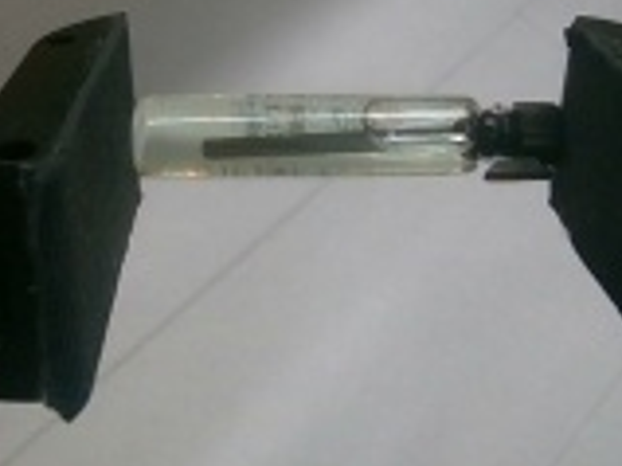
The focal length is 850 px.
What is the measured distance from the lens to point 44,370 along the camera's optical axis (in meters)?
0.081

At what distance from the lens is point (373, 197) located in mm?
242

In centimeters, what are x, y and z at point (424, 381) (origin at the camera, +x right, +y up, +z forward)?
(2.9, -3.7, 22.0)

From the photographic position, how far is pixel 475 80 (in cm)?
26.6

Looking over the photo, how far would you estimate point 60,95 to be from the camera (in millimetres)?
84

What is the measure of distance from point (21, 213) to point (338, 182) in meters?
0.176

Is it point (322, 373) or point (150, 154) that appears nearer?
point (150, 154)

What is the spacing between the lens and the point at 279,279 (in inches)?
8.89

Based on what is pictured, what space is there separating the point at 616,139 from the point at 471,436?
139 mm

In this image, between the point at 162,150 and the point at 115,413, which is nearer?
the point at 162,150

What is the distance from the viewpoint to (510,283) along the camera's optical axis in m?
0.236

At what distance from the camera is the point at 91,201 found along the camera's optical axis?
8.5 centimetres

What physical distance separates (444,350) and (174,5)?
5.23 inches

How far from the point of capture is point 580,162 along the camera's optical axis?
97 mm

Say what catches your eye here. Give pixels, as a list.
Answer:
- small clear glass vial (307,131)

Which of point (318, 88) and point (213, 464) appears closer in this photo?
point (213, 464)

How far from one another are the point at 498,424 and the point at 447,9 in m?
0.136

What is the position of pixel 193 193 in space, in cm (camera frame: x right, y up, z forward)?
(-3.2, 1.1, 23.3)
